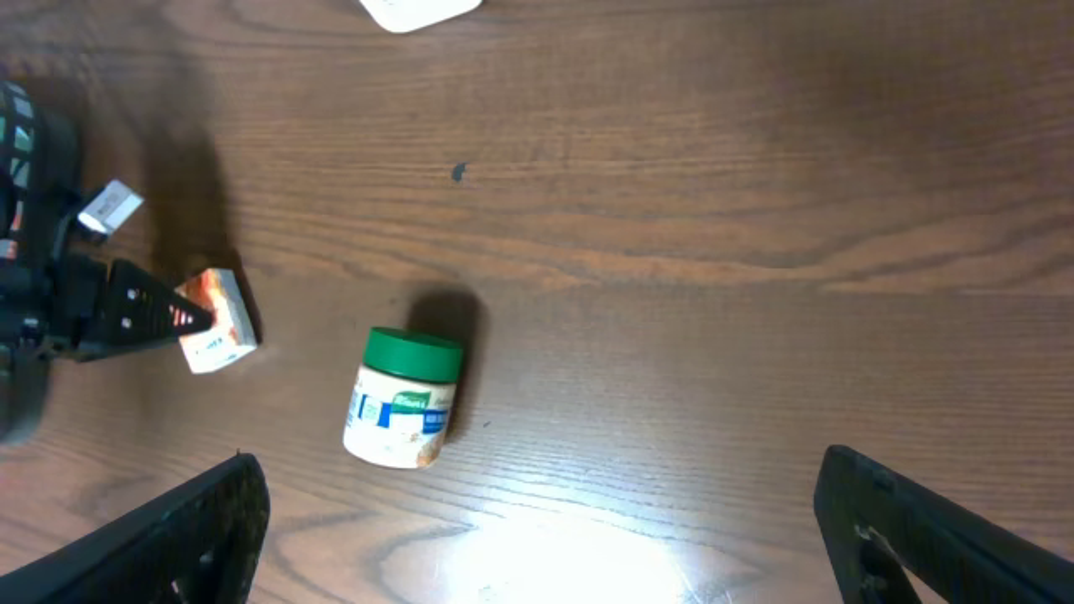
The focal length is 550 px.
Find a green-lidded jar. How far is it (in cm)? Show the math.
Position in the image: (411, 361)
Endpoints: (355, 388), (448, 410)
Apparent size = √((448 − 355)² + (410 − 388)²) = 96 px
Physical size ≈ 6.2 cm
Distance = focal length × physical size / apparent size = 550 × 6.2 / 96 = 35.5 cm
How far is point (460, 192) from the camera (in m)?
0.42
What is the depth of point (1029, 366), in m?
0.31
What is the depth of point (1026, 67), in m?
0.32
